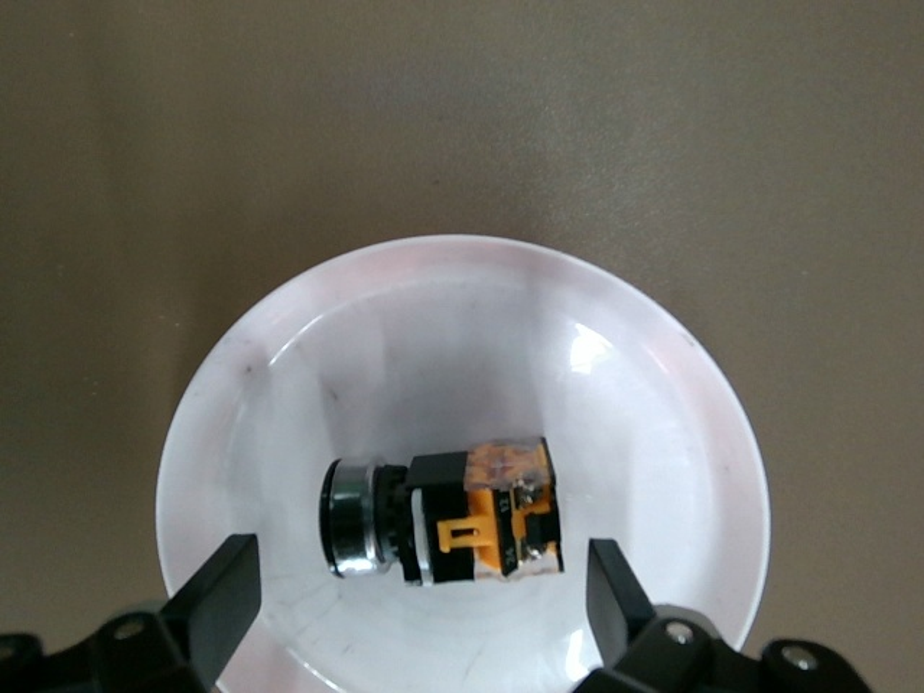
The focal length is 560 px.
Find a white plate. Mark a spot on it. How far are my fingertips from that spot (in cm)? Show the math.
Where the fingertips would meet: at (428, 552), depth: about 16.4 cm
White plate: at (402, 350), depth: about 17.3 cm
Forward = object depth - fingertip depth = 17.3 - 16.4 = 0.9 cm
Right of the fingertips: about -0.9 cm
Down from the fingertips: about -5.9 cm
Distance = sqrt(forward^2 + right^2 + down^2) = sqrt(0.9^2 + (-0.9)^2 + (-5.9)^2) = 6.0 cm
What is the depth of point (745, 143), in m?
0.165
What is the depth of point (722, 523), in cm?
17.4
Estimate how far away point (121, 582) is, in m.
0.199
